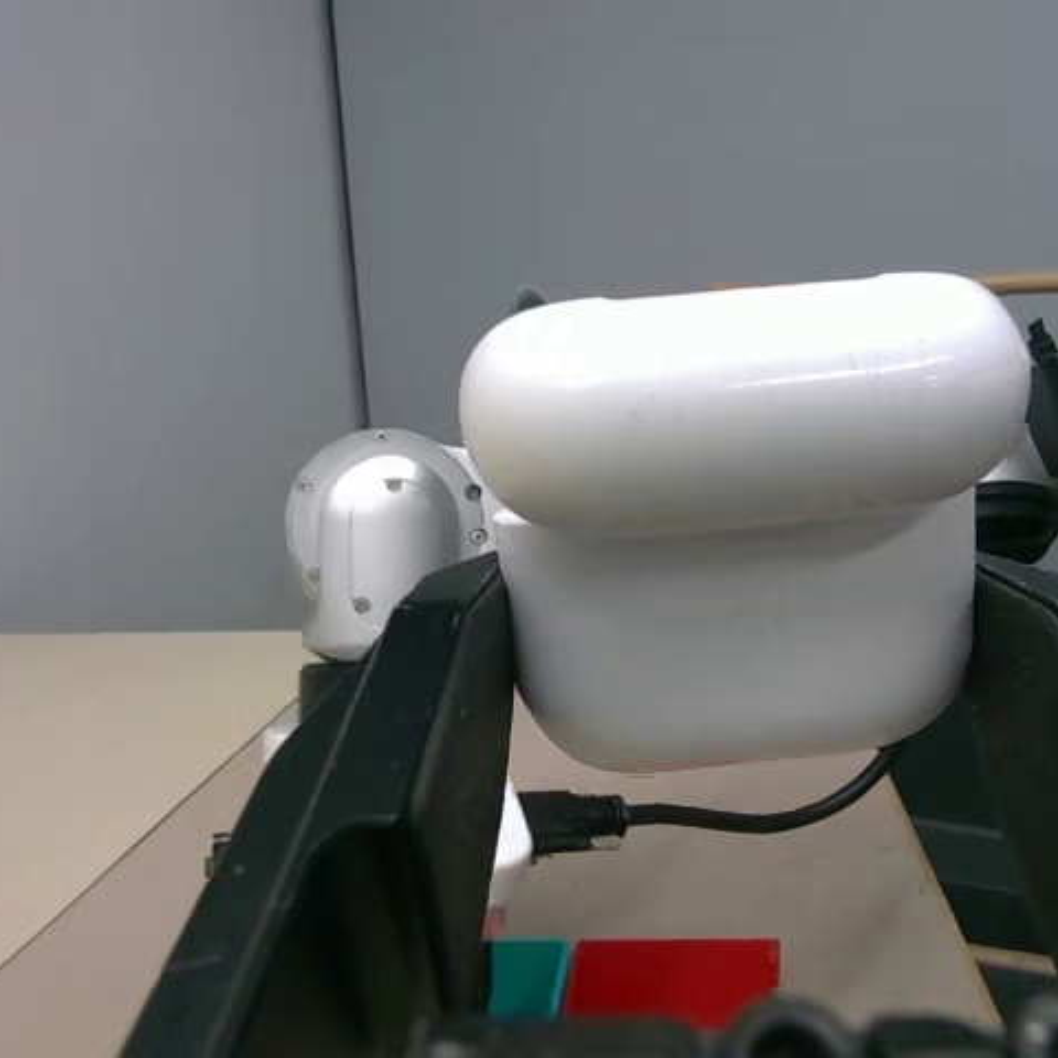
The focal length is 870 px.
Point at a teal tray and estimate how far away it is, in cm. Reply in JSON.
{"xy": [530, 970], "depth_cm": 29.5}
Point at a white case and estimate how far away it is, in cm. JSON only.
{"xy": [741, 519], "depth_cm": 8.1}
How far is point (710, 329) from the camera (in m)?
0.076
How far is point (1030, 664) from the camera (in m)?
0.080
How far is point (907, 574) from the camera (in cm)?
8.8
